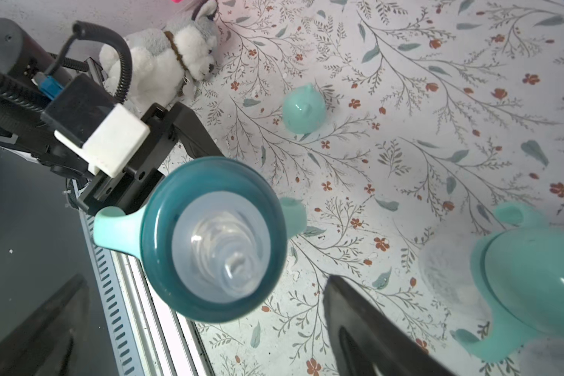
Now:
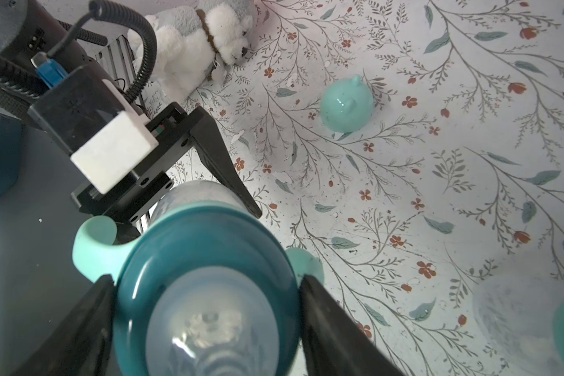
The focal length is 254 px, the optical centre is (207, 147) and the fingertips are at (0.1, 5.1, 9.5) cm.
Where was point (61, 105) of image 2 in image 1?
[68, 107]
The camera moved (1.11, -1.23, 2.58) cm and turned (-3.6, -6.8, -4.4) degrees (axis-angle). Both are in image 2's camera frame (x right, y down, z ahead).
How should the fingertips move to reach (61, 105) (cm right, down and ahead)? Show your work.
Same point in image 1: (68, 107)
Lens distortion: small
Corrected for the turn = (68, 107) rotated by (3.6, 6.8, 4.4) degrees = (107, 84)
Parallax in x = 107 - 61 = 46 px
Pixels from centre = 107 - 207 = -100 px
Depth = (focal length × move right - pixels from centre × move ahead) / parallax = (254 × 1.11 - (-100) × 2.58) / 46 = (281.94 - (-258)) / 46 = 539.94 / 46 = 11.7 cm
Right of the camera = (x - centre x) × depth / focal length = (61 - 207) × 11.7 / 254 = -6.7 cm
Down from the camera = (y - centre y) × depth / focal length = (105 - 147) × 11.7 / 254 = -1.9 cm
Offset = (right, down, depth) - fingertips = (-6.7, -1.9, 11.7) - (0.1, 5.1, 9.5) = (-6.8, -7.0, 2.2) cm
Is that point where the fingertips would close? no
